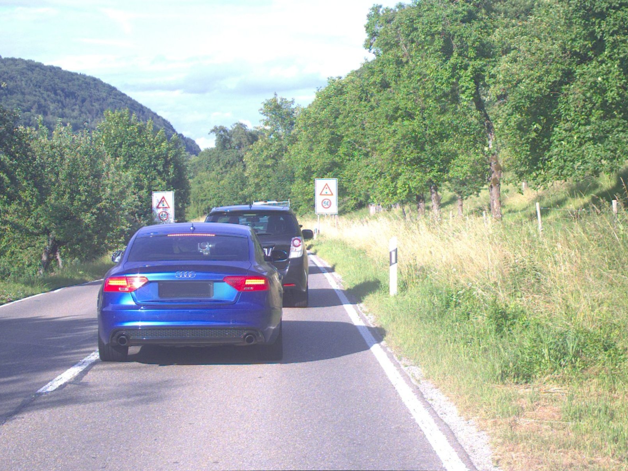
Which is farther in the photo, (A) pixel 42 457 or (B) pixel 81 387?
(B) pixel 81 387

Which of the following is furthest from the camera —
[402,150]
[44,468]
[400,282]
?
[402,150]

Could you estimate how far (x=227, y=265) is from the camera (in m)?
12.7

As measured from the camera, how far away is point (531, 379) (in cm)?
1147

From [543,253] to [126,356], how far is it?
11.5 m

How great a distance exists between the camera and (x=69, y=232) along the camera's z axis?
53204 mm

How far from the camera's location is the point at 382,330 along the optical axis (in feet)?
57.1

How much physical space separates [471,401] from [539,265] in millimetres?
8771

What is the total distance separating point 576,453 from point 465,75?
27.7 metres

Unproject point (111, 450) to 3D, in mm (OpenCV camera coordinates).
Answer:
(-1295, 1363, 8617)

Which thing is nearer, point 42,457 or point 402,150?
point 42,457

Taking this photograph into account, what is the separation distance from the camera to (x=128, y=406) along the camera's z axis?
414 inches

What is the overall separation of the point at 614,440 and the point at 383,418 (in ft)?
6.54

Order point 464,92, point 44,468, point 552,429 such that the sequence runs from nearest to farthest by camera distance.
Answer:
point 44,468 < point 552,429 < point 464,92

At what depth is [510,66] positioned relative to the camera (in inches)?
1387

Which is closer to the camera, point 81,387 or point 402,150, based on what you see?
point 81,387

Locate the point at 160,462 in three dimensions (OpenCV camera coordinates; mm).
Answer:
(-927, 1363, 8119)

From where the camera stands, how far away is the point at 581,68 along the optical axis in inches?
1240

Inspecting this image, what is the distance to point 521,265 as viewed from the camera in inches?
767

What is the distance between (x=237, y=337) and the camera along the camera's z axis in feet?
41.1

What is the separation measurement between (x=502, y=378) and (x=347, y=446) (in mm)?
2863

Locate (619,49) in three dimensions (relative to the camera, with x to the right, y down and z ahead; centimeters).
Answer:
(676, -409, 2970)

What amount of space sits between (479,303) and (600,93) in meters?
14.5
